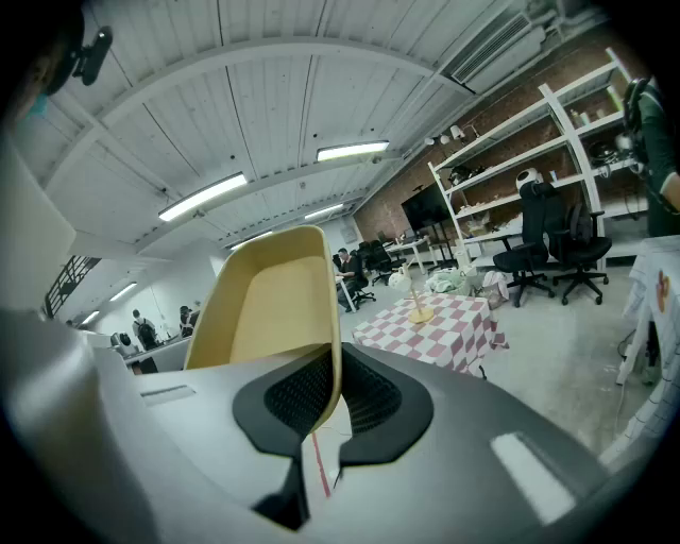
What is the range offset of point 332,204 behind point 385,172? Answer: Roughly 2.3ft farther from the camera.
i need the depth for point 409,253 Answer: The camera is 14.5ft from point 409,253.
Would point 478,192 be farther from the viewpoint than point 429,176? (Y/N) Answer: N.
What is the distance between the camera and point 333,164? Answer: That's 9.0ft.
